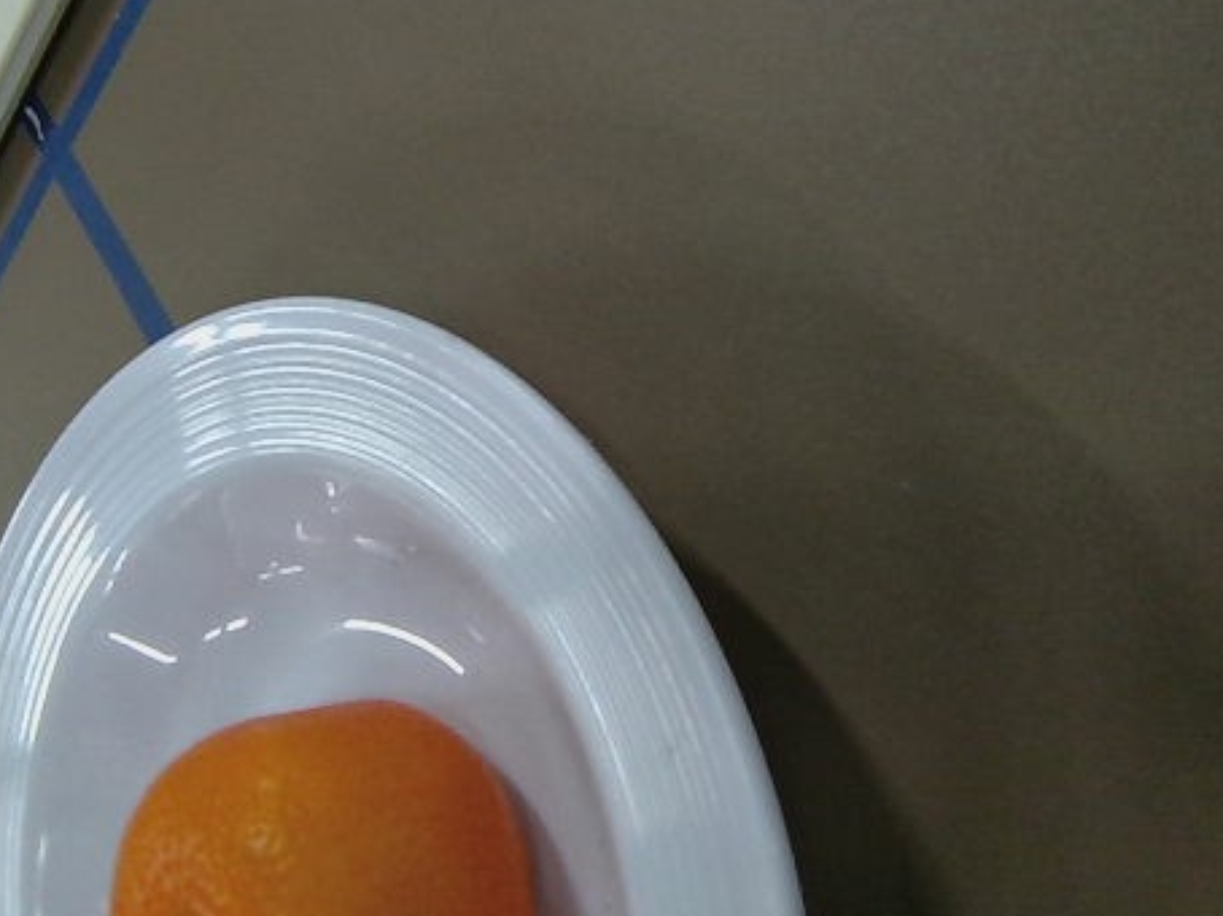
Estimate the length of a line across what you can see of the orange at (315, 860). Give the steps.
Physical size ~ 6.5 cm
Opposite edges: (119, 860), (526, 860)
Size in pixels = 526 - 119 = 407 px
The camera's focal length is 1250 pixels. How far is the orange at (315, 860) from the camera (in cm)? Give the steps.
Distance from the camera = focal length * physical size / size in pixels = 1250 * 6.5 / 407 = 20.0 cm
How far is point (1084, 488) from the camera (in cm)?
17.3
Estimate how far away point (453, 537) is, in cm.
20.7
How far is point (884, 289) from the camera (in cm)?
19.5
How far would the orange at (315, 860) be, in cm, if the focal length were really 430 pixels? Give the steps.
Distance from the camera = focal length * physical size / size in pixels = 430 * 6.5 / 407 = 6.9 cm
